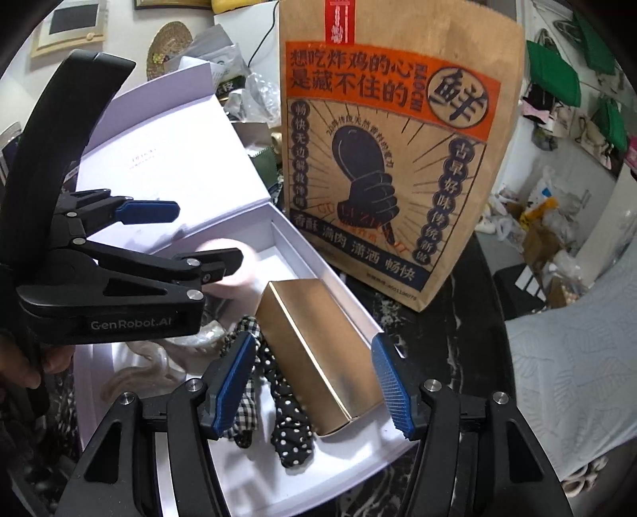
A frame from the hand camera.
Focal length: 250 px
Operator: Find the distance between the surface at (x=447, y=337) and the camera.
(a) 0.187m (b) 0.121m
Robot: a
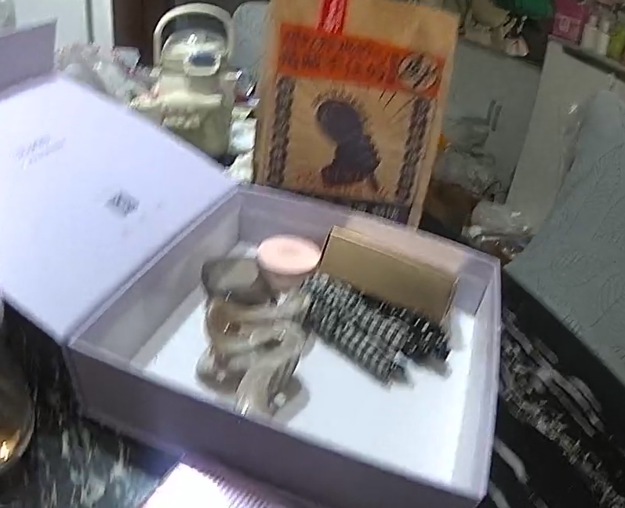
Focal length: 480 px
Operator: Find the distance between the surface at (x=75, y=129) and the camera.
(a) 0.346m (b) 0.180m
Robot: a
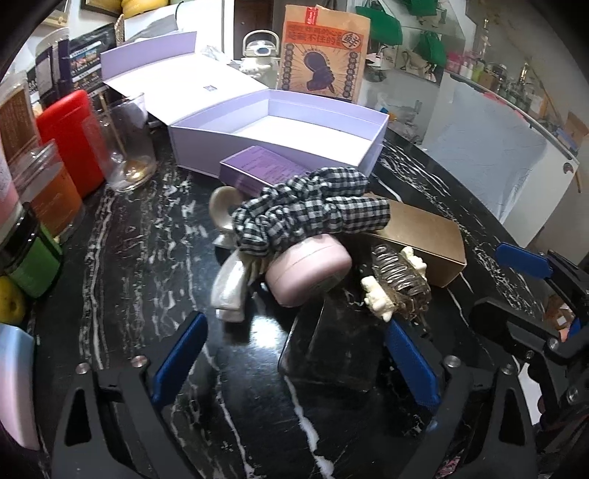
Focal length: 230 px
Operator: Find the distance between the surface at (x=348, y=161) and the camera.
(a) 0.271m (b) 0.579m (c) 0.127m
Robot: a
